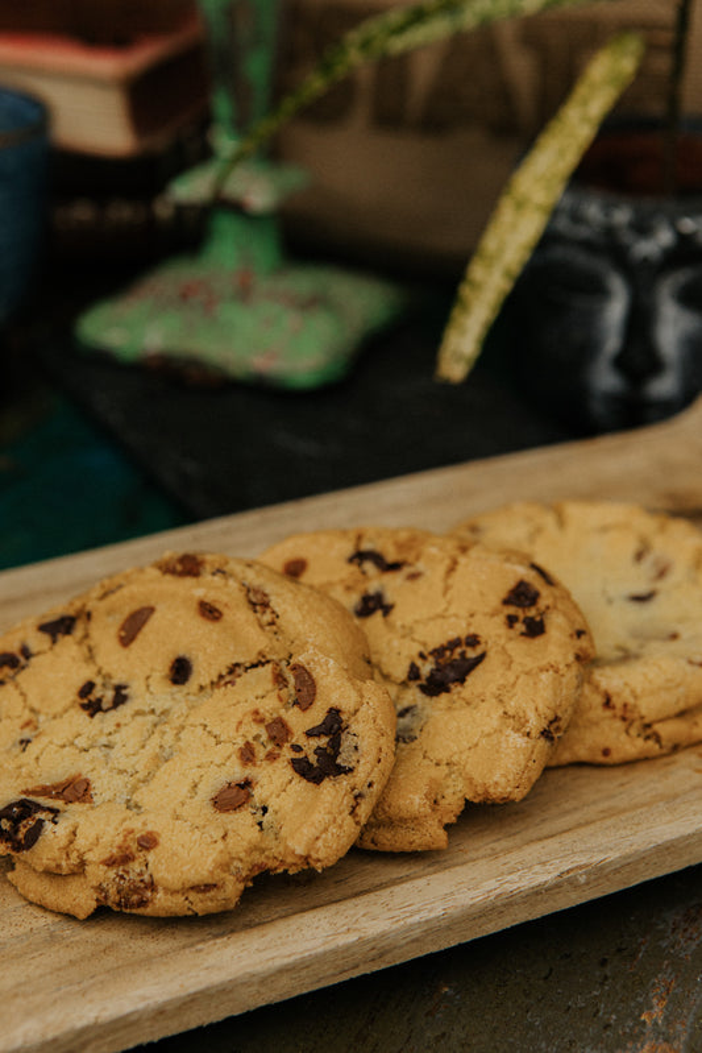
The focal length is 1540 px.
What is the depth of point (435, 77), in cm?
69.9
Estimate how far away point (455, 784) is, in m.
0.386
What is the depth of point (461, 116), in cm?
70.4
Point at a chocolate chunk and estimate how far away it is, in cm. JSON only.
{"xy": [323, 751], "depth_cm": 37.6}
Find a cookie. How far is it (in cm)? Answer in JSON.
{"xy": [451, 667], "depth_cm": 40.3}
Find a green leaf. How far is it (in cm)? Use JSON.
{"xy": [531, 202], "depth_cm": 49.2}
